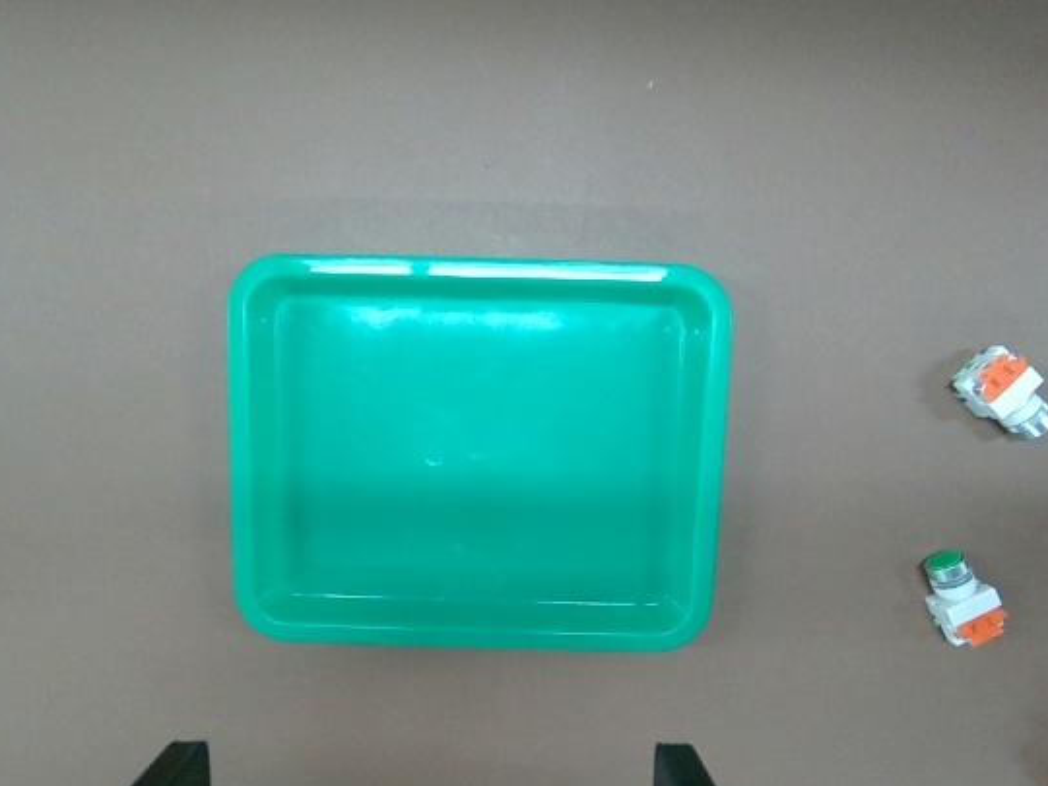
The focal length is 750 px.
width check, the green tray vs 20 in: is it wider
No.
What is the depth value of the green tray in inches?
About 20.9 in.
